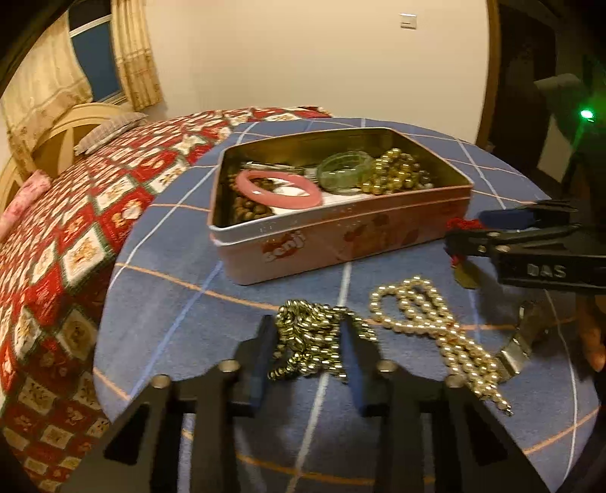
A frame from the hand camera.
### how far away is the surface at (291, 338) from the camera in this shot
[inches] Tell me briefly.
In this image, the depth of the surface at (291, 338) is roughly 4.5 in.

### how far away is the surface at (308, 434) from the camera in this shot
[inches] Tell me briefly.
In this image, the depth of the surface at (308, 434) is roughly 3.3 in.

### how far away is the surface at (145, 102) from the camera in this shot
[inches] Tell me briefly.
In this image, the depth of the surface at (145, 102) is roughly 52.3 in.

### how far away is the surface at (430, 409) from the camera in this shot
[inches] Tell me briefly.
In this image, the depth of the surface at (430, 409) is roughly 2.4 in.

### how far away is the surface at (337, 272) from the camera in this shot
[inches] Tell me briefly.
In this image, the depth of the surface at (337, 272) is roughly 6.2 in.

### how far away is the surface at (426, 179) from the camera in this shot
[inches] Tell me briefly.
In this image, the depth of the surface at (426, 179) is roughly 8.1 in.

